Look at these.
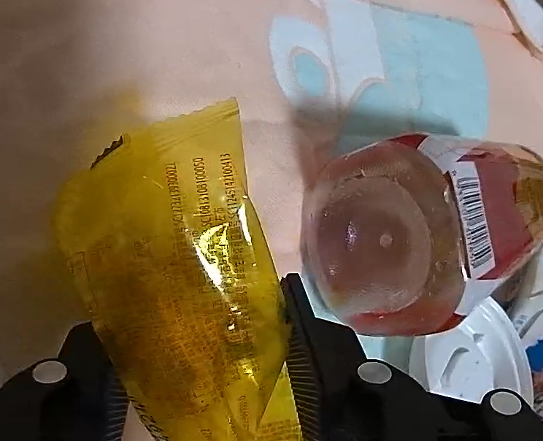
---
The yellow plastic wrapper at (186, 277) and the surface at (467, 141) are 10.8 cm apart.
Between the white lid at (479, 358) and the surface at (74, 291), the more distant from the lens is the white lid at (479, 358).
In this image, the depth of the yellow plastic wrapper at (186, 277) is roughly 9.4 cm.
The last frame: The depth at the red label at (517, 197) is 15.3 cm.
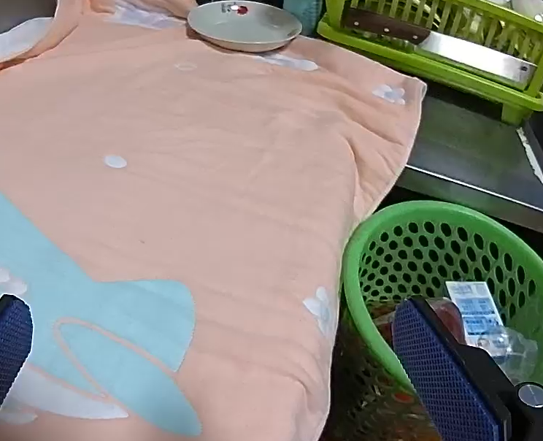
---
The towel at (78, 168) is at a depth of 38.2 cm.
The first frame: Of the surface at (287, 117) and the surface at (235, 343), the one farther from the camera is the surface at (287, 117).
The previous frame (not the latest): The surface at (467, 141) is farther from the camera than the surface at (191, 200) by 5.1 cm.
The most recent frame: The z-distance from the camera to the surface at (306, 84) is 57.5 cm.
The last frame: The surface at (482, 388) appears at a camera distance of 7.8 cm.
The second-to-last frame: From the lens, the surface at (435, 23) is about 29.3 cm away.
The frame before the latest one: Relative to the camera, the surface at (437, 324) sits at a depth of 13.0 cm.
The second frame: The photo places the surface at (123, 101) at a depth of 48.0 cm.
